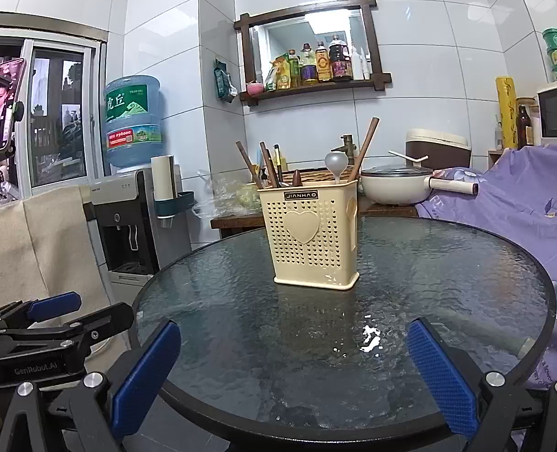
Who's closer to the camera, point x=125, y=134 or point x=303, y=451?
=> point x=303, y=451
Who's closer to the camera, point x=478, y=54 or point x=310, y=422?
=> point x=310, y=422
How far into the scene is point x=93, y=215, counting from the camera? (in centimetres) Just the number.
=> 105.8
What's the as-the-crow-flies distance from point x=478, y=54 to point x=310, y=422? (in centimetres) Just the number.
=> 163.5
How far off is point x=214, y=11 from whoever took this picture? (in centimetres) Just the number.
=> 109.5
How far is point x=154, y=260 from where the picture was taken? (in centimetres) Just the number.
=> 103.6
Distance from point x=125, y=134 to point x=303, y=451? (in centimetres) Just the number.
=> 114.9
